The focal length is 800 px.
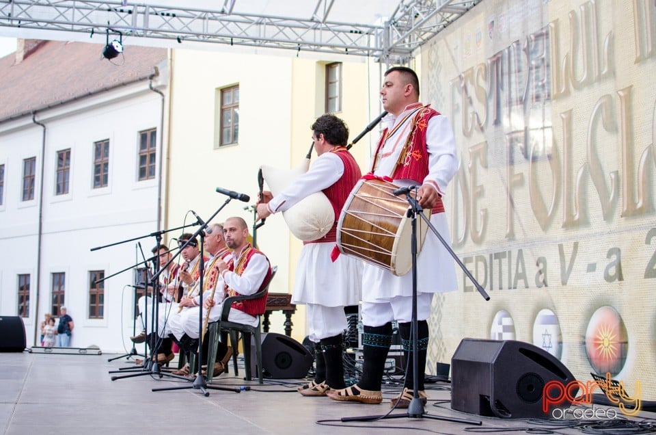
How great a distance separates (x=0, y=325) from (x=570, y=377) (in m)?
9.39

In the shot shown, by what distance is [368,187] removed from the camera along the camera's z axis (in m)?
4.07

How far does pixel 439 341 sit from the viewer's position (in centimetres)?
787

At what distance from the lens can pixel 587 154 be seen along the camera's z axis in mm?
5559

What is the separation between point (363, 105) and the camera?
14633 millimetres

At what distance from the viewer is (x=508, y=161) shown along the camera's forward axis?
6.64 meters

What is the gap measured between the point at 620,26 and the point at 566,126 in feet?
2.74

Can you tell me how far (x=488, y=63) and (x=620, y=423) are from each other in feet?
14.0

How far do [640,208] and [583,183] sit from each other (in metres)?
0.68

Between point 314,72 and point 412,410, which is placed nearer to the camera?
point 412,410

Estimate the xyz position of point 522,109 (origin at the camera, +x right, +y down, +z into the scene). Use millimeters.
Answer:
(1570, -875, 6488)

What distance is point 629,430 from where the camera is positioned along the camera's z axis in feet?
11.0

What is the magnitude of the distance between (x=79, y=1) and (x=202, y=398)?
5.08m

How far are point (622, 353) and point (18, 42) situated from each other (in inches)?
1087

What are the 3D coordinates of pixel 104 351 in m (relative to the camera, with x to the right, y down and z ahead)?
(-5.20, 3.10, 18.66)

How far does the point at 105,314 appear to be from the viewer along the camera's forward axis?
19.6 metres

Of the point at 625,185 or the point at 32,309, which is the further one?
the point at 32,309

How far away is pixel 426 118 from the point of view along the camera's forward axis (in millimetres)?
4320

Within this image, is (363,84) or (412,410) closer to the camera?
(412,410)

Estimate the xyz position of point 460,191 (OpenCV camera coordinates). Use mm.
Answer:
(1224, -244, 7438)

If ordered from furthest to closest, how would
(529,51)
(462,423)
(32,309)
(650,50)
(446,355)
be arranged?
(32,309), (446,355), (529,51), (650,50), (462,423)

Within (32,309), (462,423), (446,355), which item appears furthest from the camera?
(32,309)

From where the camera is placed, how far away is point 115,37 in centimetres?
845
